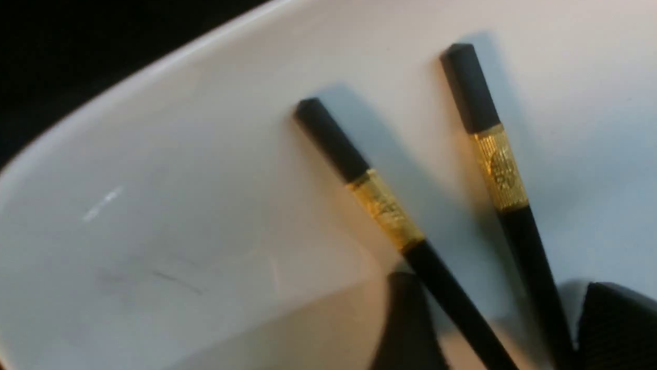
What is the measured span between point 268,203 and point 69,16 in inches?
1.98

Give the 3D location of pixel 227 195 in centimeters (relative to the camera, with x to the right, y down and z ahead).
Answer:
(-2.0, 0.2, 9.5)

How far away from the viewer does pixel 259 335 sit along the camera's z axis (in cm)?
10.6

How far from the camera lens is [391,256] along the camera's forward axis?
0.104 metres

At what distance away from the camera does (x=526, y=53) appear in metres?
0.097

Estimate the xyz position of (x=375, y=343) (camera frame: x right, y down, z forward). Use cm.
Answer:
(1.1, 3.7, 10.9)

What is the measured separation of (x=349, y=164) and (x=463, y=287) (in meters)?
0.041

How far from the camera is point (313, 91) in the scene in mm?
92

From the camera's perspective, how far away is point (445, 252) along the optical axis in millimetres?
106

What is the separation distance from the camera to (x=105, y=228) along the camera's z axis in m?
0.095

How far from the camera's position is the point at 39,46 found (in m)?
0.088

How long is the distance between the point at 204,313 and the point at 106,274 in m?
0.022

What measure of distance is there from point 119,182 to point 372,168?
0.166ft

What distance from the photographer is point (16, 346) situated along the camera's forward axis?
0.096 m

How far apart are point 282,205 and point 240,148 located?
0.57 inches

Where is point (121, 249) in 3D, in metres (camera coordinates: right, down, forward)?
(-0.042, 0.013, 0.096)

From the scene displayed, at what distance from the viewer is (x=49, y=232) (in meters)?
0.094

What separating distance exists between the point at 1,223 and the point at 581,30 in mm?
121

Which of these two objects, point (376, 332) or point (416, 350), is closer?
point (416, 350)
